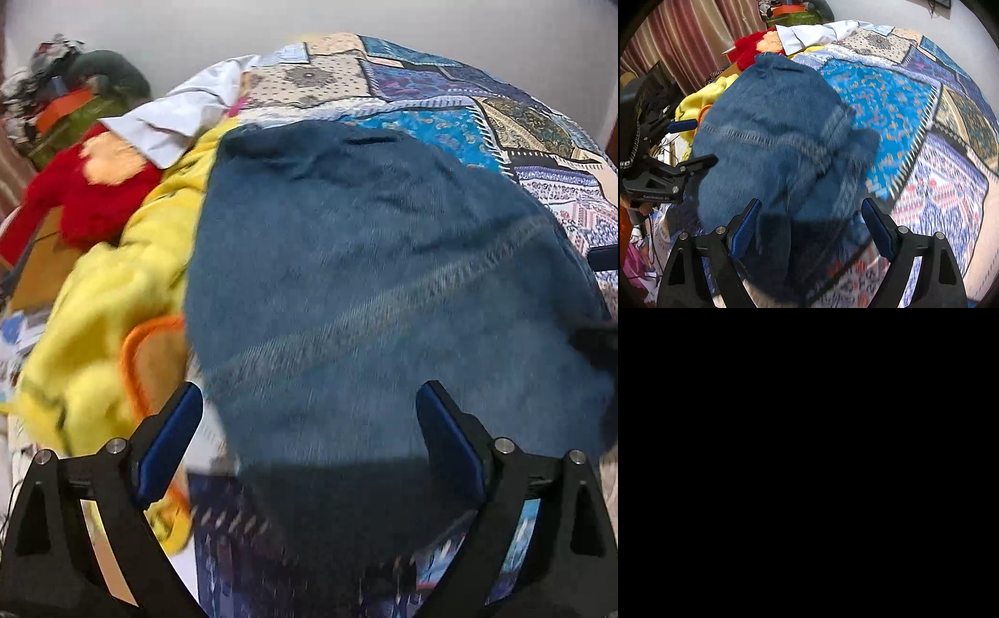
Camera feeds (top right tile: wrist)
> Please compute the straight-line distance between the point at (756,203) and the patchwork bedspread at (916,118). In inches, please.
About 10.0 in.
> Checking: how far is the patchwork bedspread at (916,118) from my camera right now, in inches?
About 7.5 in.
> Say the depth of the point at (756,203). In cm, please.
About 9.8 cm.
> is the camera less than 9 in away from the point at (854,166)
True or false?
True.
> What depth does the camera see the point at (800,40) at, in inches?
About 15.9 in.
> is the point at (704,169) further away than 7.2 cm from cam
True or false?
True.
